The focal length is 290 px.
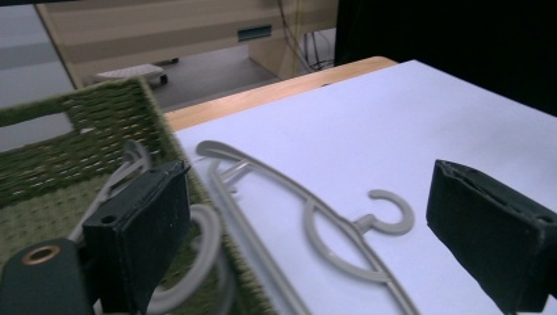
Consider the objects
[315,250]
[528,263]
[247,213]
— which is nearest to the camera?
[528,263]

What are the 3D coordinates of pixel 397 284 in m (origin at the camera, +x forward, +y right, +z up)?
(0.262, 0.109, -0.117)

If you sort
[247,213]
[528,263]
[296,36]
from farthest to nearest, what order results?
[296,36] > [247,213] > [528,263]

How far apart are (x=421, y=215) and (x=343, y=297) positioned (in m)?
0.14

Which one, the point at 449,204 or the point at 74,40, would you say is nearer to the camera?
the point at 449,204

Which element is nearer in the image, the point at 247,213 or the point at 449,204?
the point at 449,204

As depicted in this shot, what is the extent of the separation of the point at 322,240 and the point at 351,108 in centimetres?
29.4

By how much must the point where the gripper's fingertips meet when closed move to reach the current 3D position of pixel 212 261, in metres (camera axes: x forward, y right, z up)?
(0.044, -0.046, -0.050)

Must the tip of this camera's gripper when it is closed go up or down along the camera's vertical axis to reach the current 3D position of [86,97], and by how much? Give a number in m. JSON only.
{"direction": "up", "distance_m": 0.073}

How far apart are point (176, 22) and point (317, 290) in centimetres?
138.2

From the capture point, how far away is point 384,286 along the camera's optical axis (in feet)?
0.88

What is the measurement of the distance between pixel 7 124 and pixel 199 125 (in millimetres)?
229

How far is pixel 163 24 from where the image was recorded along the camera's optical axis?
1280 mm

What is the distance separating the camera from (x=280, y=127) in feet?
1.51

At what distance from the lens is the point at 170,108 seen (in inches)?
63.19

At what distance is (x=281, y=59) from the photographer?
6.208 ft

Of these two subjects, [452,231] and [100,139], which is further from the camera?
[100,139]

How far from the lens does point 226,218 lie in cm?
32.2

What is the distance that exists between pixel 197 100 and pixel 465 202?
1725 mm

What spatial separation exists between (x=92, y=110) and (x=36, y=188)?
11.2 cm

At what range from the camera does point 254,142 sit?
0.43m

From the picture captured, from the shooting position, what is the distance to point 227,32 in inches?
57.55

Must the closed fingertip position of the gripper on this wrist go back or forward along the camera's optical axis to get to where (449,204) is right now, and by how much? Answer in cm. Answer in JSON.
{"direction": "back", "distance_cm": 3.0}

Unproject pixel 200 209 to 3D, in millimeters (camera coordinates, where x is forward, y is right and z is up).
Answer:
(179, -49, -32)

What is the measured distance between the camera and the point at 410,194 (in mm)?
359

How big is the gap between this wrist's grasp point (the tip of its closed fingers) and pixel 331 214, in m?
0.23

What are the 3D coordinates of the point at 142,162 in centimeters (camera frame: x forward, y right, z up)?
(34.7, -16.6, -0.5)
